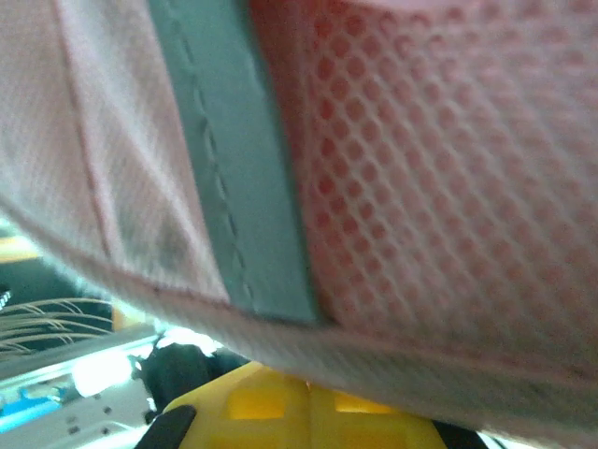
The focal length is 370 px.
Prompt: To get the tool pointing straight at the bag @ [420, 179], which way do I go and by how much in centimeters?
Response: 1.8 right, then 5.3 up

